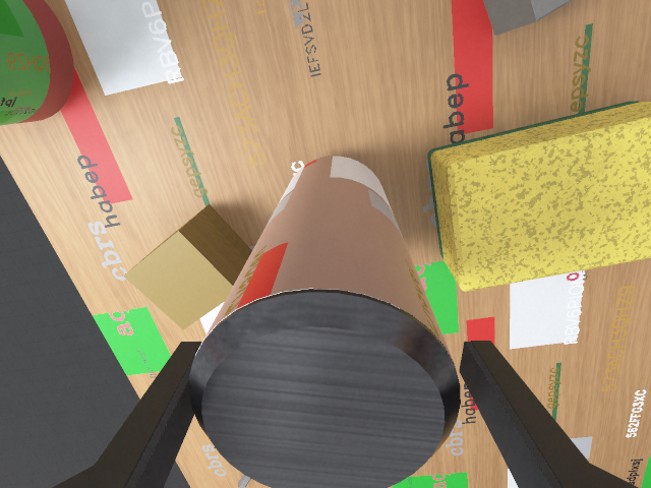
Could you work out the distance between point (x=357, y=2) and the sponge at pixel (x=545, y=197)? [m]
Around 0.114 m, point to point.
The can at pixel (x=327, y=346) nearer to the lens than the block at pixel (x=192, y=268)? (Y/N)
Y
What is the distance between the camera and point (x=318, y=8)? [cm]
Close to 15.0 cm.
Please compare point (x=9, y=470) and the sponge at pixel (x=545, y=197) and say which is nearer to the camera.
The sponge at pixel (x=545, y=197), it seems.
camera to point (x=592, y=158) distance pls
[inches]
About 5.3 in from the camera.
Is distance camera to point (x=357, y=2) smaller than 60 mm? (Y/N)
N
